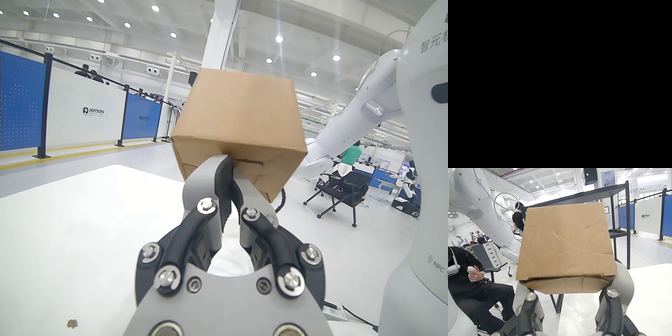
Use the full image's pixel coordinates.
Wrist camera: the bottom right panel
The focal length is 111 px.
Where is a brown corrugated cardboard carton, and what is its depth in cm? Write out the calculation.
Pixel: (565, 243)
Edges: (520, 251), (611, 247)
Size in the image = √((611 - 520)² + (251 - 247)²) = 91 px
True size ≈ 7.7 cm
Distance = focal length · true size / size in the image = 111 · 7.7 / 91 = 9.4 cm
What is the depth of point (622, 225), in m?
3.700
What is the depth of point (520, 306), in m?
0.085
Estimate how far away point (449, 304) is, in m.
0.265
